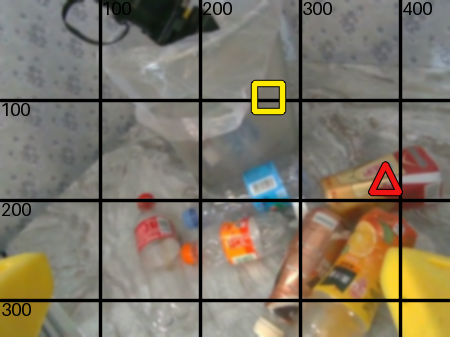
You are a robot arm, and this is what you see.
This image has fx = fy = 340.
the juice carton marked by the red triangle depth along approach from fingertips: 28 cm.
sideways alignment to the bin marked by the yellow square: 8 cm to the right.
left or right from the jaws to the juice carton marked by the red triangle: Right.
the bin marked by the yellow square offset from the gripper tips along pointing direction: 38 cm.
